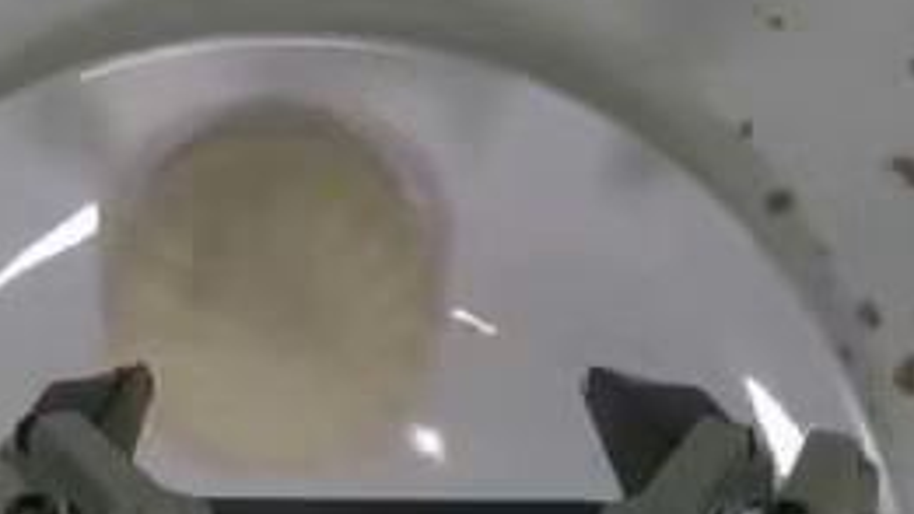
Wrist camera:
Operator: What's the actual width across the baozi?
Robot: 8.4 cm
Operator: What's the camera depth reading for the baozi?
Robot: 27.9 cm
